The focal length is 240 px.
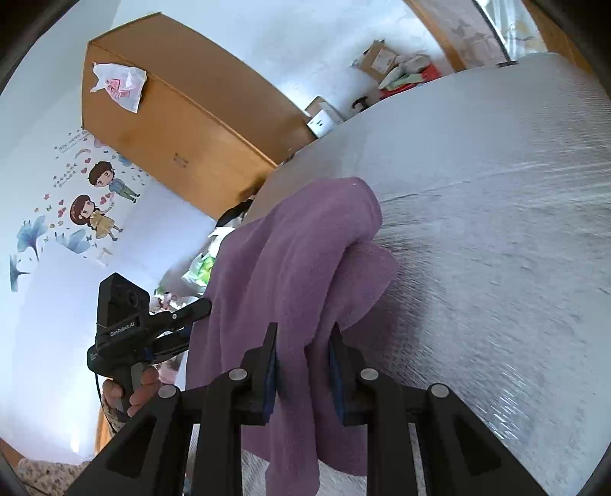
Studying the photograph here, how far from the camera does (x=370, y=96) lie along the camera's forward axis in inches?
40.64

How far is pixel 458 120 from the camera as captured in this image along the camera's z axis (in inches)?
7.90

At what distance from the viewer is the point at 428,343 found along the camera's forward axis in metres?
0.133

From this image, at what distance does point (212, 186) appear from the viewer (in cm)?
130.7

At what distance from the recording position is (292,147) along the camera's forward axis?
115.9 centimetres

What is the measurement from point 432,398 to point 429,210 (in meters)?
0.171

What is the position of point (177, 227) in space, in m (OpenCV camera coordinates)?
(-0.904, -0.288, 1.507)

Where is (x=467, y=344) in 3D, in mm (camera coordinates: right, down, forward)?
(101, 47, 112)

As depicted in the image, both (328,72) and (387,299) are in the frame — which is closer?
(387,299)

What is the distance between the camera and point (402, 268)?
0.590ft

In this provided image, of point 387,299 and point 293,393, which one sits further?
point 387,299

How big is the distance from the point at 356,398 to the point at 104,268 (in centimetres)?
172.2

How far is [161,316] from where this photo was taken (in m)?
0.206

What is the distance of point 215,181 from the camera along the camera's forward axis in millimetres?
1262

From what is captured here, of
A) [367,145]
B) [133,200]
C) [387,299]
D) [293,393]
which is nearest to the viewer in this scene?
[293,393]

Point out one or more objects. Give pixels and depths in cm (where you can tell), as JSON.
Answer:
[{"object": "purple cloth", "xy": [298, 260]}, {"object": "brown wardrobe", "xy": [183, 126], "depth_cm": 91.0}, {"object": "grey bed", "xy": [497, 229], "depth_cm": 12.7}, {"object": "white plastic bag", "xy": [120, 86]}]

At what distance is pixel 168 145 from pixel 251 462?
56.58 inches

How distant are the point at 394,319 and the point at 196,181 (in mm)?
1475
